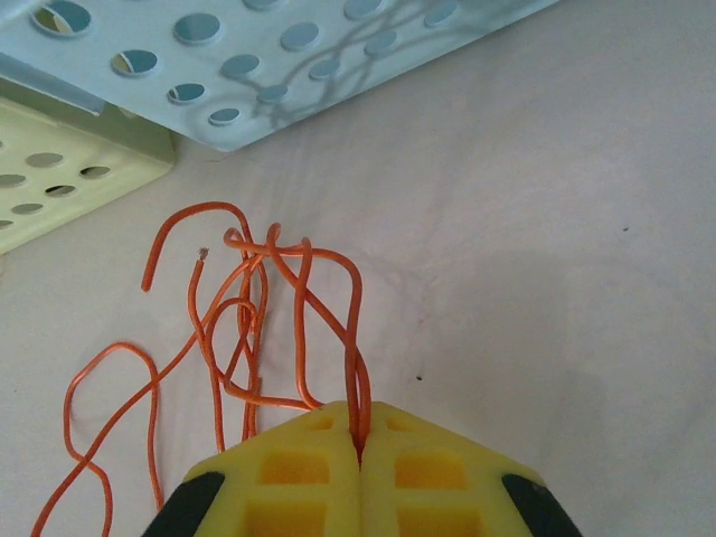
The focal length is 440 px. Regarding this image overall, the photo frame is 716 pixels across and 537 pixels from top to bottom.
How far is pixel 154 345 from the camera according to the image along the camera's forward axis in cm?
14.8

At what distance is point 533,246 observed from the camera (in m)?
0.113

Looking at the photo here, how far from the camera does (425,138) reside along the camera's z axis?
0.123 m

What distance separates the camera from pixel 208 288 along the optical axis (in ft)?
0.468

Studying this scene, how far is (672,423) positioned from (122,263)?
16.9 centimetres

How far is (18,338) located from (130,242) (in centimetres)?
6.5

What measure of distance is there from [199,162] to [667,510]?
0.526ft

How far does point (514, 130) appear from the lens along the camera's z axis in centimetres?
11.6

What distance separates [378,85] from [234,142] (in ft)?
0.150

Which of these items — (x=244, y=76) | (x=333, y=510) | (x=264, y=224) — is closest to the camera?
(x=333, y=510)

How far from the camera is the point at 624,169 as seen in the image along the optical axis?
0.352 ft

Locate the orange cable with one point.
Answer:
(241, 313)

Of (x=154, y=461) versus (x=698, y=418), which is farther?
(x=154, y=461)

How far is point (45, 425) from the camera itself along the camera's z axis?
162 mm

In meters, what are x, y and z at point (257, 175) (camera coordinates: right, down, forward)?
(-0.031, -0.030, 0.139)

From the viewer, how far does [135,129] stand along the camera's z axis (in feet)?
0.422

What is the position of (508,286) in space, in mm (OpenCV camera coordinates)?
(40, 5, 114)

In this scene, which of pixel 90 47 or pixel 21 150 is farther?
pixel 21 150
